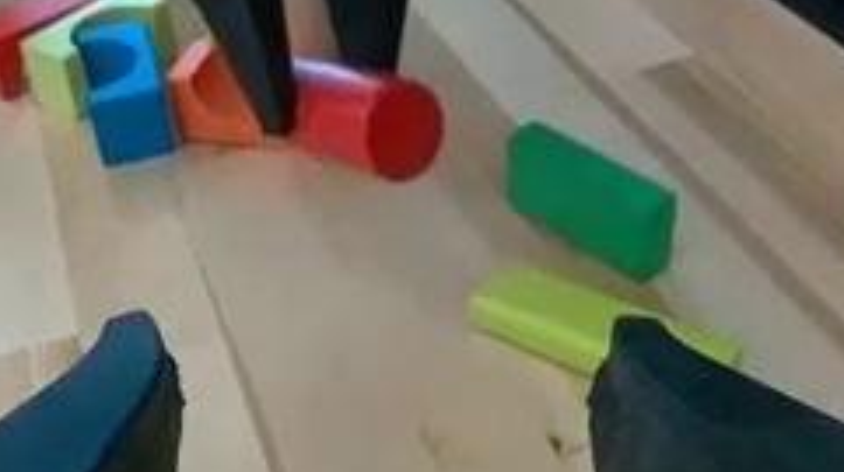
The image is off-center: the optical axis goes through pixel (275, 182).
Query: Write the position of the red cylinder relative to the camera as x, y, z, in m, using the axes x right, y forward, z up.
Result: (0.027, 0.318, 0.018)
